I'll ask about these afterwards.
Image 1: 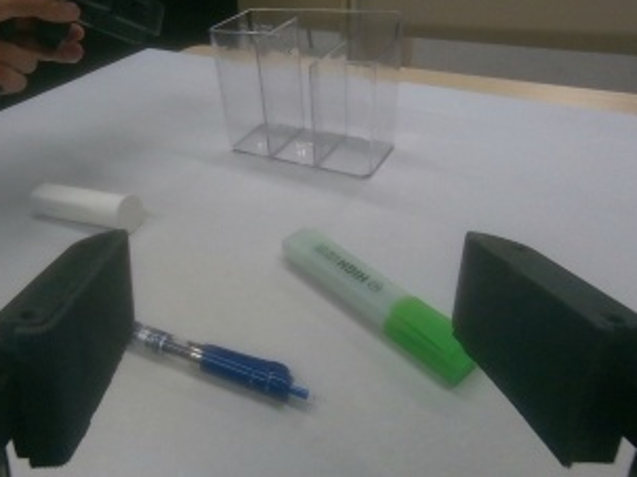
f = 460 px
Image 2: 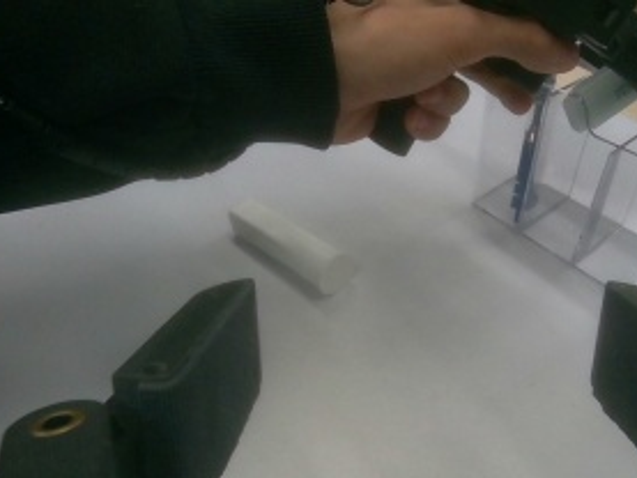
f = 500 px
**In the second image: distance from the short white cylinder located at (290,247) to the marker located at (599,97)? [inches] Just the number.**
7.3

